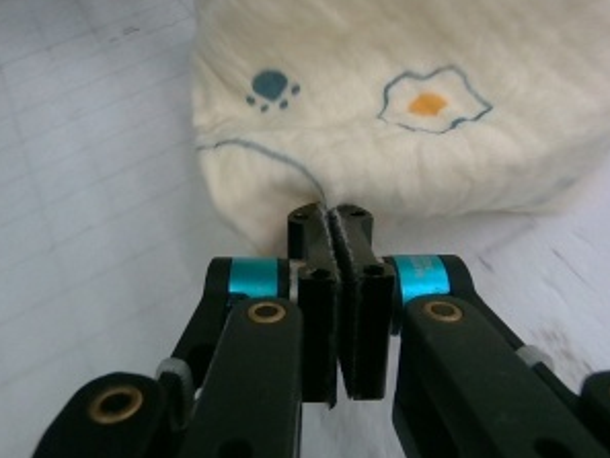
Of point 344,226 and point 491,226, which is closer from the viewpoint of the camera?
point 344,226

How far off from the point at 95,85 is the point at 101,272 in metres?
0.100

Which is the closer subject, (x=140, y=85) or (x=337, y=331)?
(x=337, y=331)

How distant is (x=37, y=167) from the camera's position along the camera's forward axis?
172 millimetres

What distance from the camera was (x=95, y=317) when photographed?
0.138 meters

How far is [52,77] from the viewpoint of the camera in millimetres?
203

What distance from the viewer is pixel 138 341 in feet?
0.438

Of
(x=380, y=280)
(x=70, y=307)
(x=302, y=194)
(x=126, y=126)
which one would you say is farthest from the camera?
(x=126, y=126)

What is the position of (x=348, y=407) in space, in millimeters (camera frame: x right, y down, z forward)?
(11, 47, 118)

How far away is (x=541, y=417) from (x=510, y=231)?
0.370 feet

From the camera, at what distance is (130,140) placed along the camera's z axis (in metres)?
0.179

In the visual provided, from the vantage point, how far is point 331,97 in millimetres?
137

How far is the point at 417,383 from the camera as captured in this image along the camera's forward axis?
7.1 cm

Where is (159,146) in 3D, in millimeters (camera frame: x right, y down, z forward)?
(-59, -33, 177)

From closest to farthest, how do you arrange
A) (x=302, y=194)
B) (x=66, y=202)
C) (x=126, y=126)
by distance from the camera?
(x=302, y=194), (x=66, y=202), (x=126, y=126)

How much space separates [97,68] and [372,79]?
0.141 metres

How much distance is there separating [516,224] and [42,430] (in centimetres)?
15.9

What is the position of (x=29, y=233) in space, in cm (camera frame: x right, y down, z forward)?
(-10.0, 0.2, 15.6)

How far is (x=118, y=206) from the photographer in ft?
0.529

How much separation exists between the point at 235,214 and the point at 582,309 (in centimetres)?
10.6

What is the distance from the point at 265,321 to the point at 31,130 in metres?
0.171

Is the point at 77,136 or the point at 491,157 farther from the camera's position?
the point at 77,136

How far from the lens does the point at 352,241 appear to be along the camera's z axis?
0.090m
